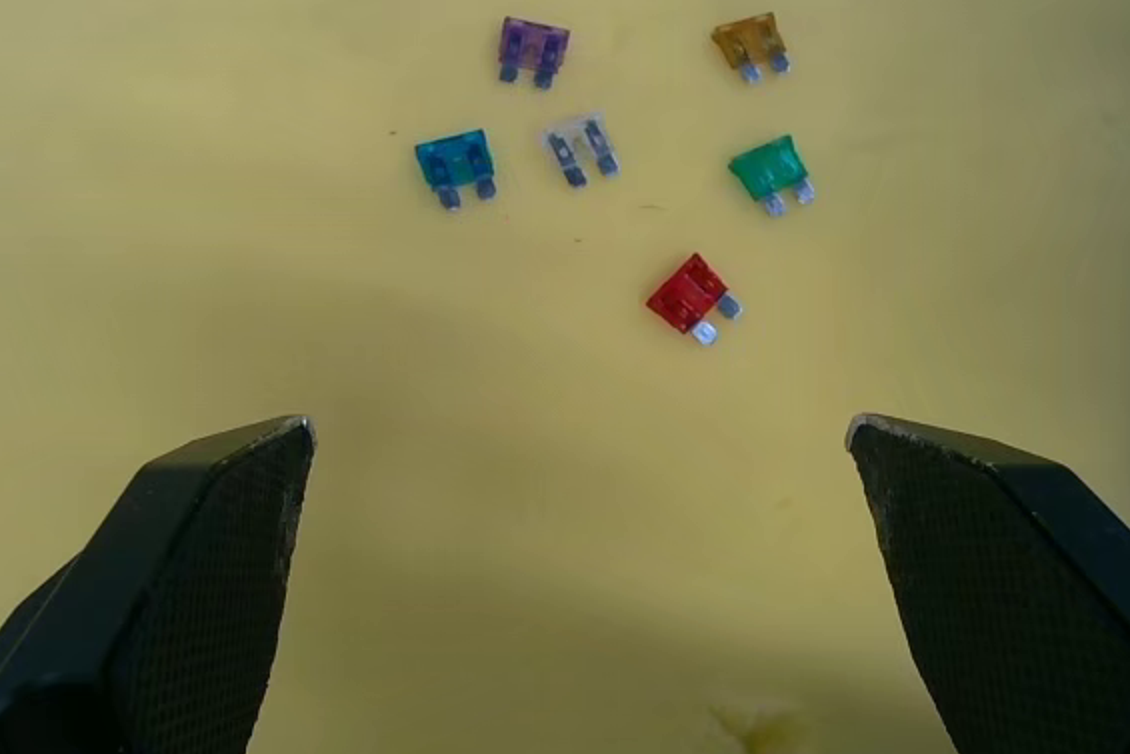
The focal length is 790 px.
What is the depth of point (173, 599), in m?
0.064
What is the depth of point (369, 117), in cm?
21.7
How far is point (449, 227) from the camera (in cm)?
20.7
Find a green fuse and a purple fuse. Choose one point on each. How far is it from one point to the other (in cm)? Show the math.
Green fuse: at (771, 169), depth ≈ 20.8 cm
Purple fuse: at (531, 45), depth ≈ 21.8 cm
Gap across the image ≈ 7.3 cm
Depth gap = 21.8 - 20.8 = 1.0 cm
Total distance = √(gap across the image² + depth gap²) = √(7.3² + 1.0²) = 7.4 cm
